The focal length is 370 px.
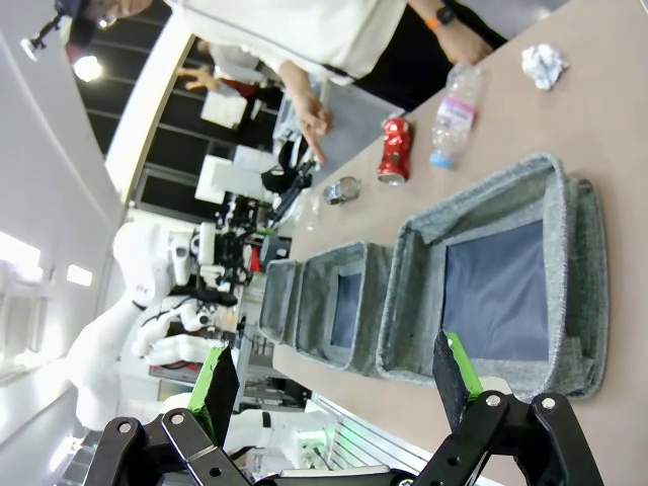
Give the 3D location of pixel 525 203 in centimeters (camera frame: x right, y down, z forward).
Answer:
(22.8, -5.5, 36.8)

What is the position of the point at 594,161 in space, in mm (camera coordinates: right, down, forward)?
(288, -96, 306)

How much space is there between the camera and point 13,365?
7.055 ft

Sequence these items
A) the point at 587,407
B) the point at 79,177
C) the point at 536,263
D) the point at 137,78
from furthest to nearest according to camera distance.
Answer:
the point at 137,78 → the point at 79,177 → the point at 536,263 → the point at 587,407

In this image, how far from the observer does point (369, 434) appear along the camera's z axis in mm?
837

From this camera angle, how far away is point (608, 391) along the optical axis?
9.63 inches

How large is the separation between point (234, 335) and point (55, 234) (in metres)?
2.043

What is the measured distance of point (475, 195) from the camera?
0.388m

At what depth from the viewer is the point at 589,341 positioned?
0.274 metres

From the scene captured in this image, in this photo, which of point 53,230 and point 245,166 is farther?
point 245,166

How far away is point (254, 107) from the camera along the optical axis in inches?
190.73

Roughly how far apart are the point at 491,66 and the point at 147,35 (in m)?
5.316

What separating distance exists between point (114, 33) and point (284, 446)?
5.446 meters

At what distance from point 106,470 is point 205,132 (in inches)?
209.11

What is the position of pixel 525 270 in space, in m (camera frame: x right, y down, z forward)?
(0.229, 0.021, 0.372)

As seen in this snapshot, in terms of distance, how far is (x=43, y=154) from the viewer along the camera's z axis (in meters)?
2.276

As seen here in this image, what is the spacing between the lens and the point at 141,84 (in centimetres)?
426.9

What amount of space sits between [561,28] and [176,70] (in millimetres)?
5177

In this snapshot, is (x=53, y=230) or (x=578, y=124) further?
(x=53, y=230)

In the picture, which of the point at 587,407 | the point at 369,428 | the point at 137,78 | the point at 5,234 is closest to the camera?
the point at 587,407

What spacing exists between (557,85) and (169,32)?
5.432 m

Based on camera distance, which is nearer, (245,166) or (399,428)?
(399,428)

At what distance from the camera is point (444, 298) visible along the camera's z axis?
1.617 feet
